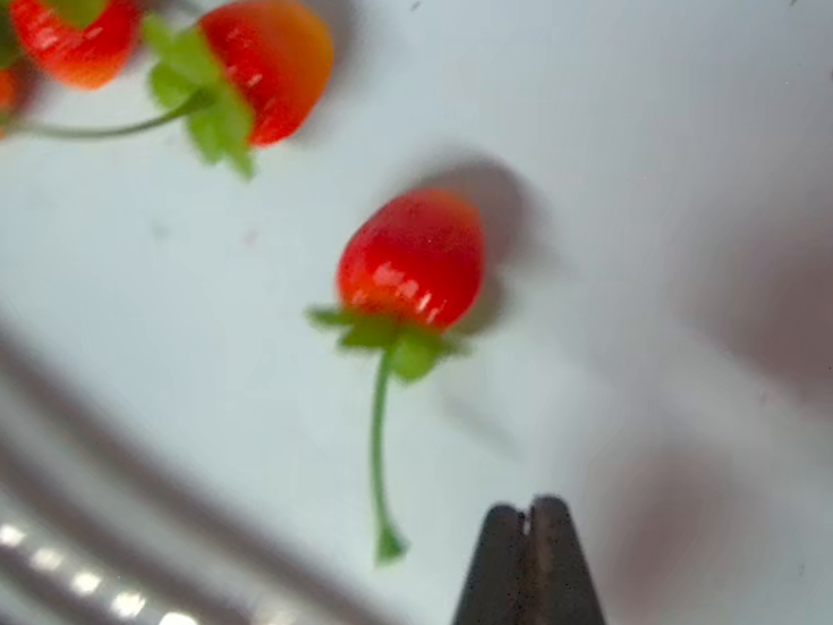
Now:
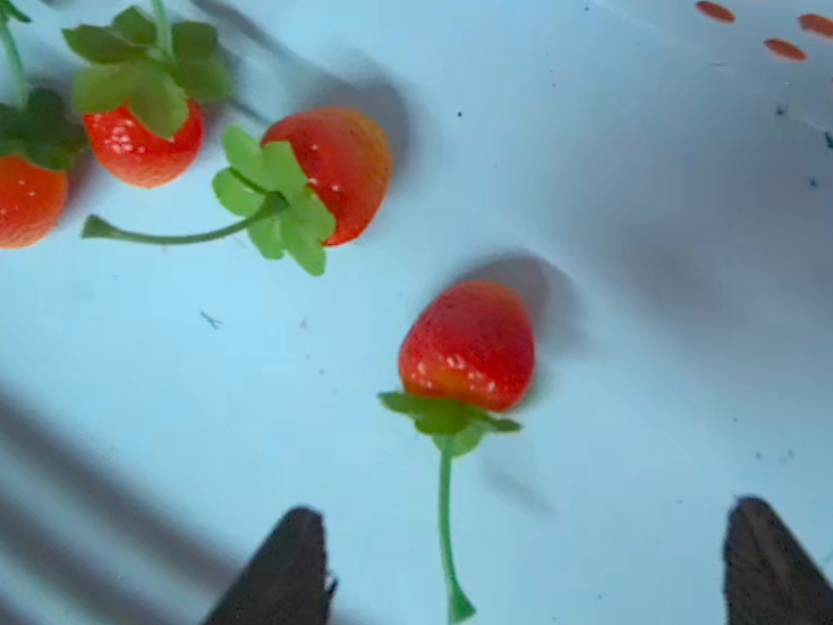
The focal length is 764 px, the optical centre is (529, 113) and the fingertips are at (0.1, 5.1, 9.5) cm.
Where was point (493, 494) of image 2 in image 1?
[449, 425]
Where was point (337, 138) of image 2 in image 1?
[263, 27]
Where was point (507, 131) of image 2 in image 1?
[469, 24]
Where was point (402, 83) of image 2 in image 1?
out of view
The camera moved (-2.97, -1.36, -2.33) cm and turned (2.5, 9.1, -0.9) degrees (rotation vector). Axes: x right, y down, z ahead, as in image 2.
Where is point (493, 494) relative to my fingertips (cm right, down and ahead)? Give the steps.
In image 1: (449, 425)
Lens distortion: small
Corrected for the turn = (449, 425) rotated by (-2.5, -9.1, 0.9) degrees = (315, 473)
Disparity in x = 315 - 493 = -178 px
Pixels from centre = 315 - 529 = -214 px
Depth = (focal length · move right - pixels from centre · move ahead) / disparity = (764 · (-2.97) - (-214) · (-2.33)) / (-178) = (-2269.08 - 498.62) / (-178) = -2767.7 / (-178) = 15.5 cm
Right of the camera ≈ -0.7 cm
Down from the camera ≈ 7.3 cm
From the fingertips = (right, down, depth) - fingertips = (-0.7, 7.3, 15.5) - (0.1, 5.1, 9.5) = (-0.8, 2.2, 6.0) cm
Would the fingertips close on that exact spot? no
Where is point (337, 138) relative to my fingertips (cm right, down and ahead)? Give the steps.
In image 1: (263, 27)
Lens distortion: small
Corrected for the turn = (263, 27) rotated by (-2.5, -9.1, 0.9) degrees = (120, 50)
Disparity in x = 120 - 337 = -217 px
Pixels from centre = 120 - 529 = -409 px
Depth = (focal length · move right - pixels from centre · move ahead) / disparity = (764 · (-2.97) - (-409) · (-2.33)) / (-217) = (-2269.08 - 952.97) / (-217) = -3222.05 / (-217) = 14.8 cm
Right of the camera = (x - centre x) · depth / focal length = (337 - 529) · 14.8 / 764 = -3.7 cm
Down from the camera = (y - centre y) · depth / focal length = (138 - 113) · 14.8 / 764 = 0.5 cm
From the fingertips = (right, down, depth) - fingertips = (-3.7, 0.5, 14.8) - (0.1, 5.1, 9.5) = (-3.8, -4.6, 5.3) cm
Would the fingertips close on that exact spot? no
